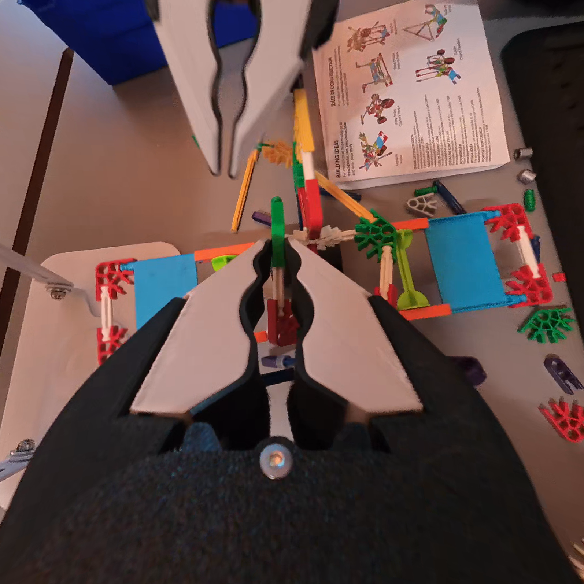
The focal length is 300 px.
farther from camera (point (x=252, y=342) vs point (x=474, y=152)): Point (x=474, y=152)
depth at point (x=149, y=118): 324 mm
larger camera distance point (x=494, y=394) or point (x=387, y=37): Point (x=387, y=37)
point (x=135, y=191) z-depth: 305 mm
distance from camera to point (x=582, y=70): 238 mm
